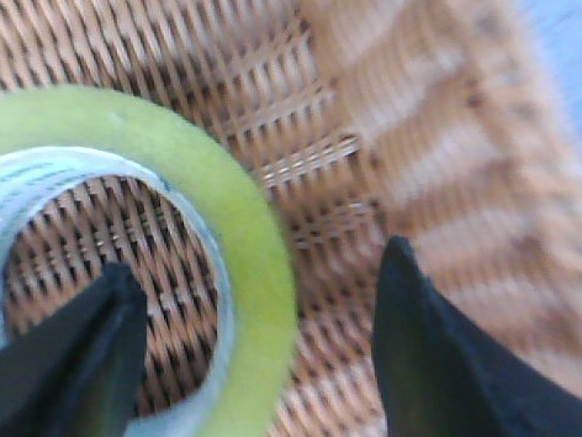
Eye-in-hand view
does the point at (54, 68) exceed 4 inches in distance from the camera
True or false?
true

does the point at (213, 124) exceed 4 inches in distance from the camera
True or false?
true

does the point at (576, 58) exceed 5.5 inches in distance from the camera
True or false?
true

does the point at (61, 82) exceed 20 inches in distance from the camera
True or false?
false

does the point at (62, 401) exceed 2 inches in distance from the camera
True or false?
true

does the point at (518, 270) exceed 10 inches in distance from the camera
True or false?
false

